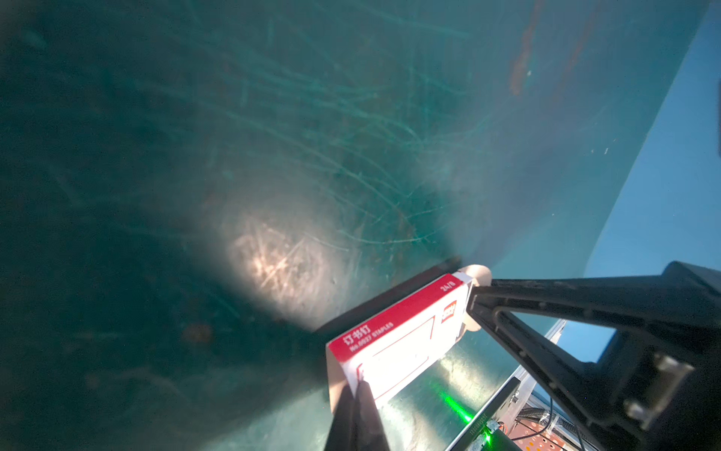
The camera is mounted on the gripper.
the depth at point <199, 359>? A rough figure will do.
6 cm

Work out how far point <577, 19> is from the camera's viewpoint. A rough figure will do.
11 cm

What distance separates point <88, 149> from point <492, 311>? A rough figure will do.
15 cm

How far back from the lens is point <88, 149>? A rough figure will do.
4 cm

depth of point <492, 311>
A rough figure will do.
13 cm

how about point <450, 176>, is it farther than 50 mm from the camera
Yes

